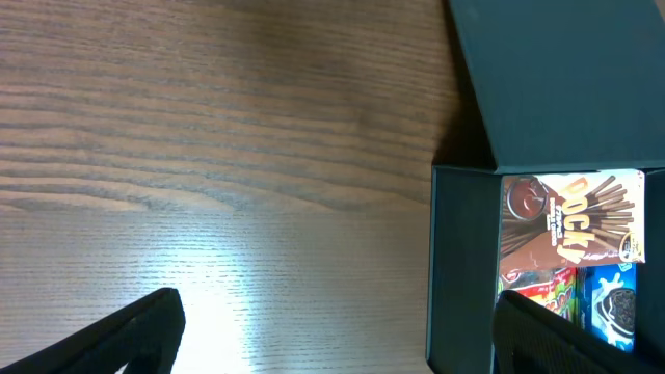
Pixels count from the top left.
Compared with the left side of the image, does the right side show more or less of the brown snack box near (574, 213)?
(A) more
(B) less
(A)
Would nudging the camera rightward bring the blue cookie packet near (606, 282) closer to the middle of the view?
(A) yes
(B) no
(A)
